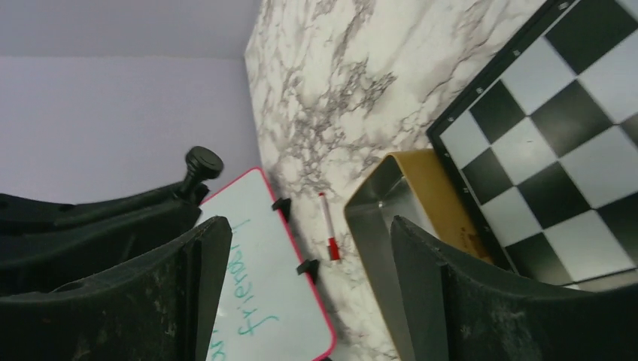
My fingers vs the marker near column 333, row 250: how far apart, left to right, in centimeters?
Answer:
right by 2.5 centimeters
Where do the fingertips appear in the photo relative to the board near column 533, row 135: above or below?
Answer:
below
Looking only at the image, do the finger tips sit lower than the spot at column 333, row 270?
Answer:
no
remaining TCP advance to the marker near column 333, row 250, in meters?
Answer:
0.157 meters
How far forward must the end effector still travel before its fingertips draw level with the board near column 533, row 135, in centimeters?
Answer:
6.6 centimeters
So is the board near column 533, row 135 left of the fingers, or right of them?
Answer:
right
